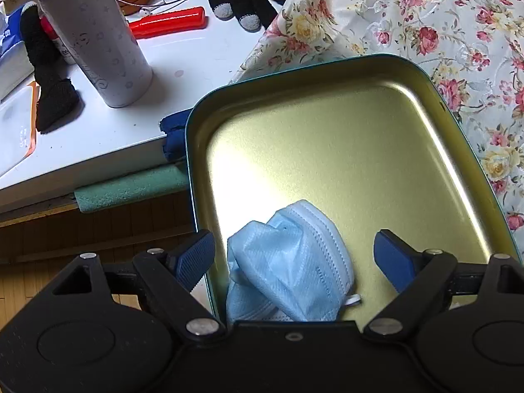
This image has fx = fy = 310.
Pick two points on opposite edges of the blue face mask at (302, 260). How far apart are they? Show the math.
Physical span ≈ 7.1 cm
Endpoints: (228, 262), (350, 259)
Apparent span = √((350 - 228)² + (262 - 259)²) = 122 px
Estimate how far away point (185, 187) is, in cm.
30.1
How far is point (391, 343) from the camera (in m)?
0.056
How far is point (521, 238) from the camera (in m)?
0.169
